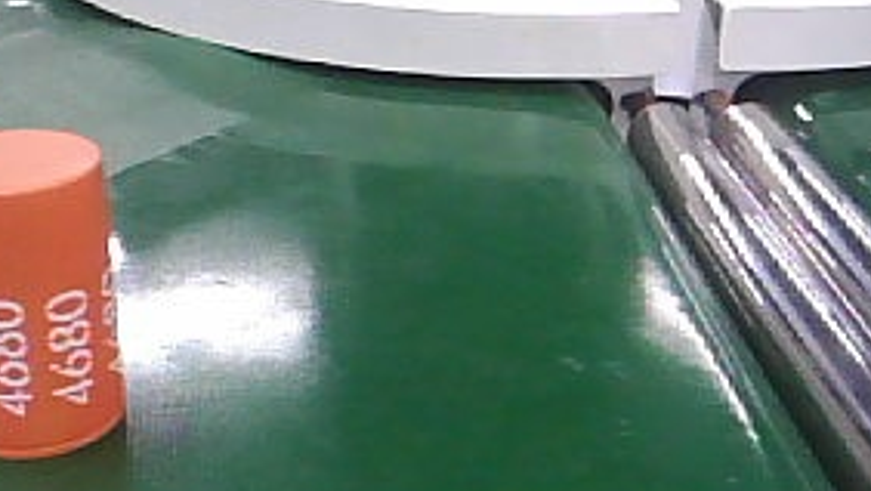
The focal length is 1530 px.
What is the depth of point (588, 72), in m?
0.699
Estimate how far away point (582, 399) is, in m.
0.458
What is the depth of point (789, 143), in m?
0.660
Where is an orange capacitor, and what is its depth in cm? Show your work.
Position in the image: (16, 199)
Endpoints: (7, 131), (49, 456)
Apparent span = √((49 − 7)² + (456 − 131)²) = 328 px
Physical span ≈ 8.8 cm
Depth = focal length × physical span / apparent span = 1530 × 8.8 / 328 = 41.0 cm
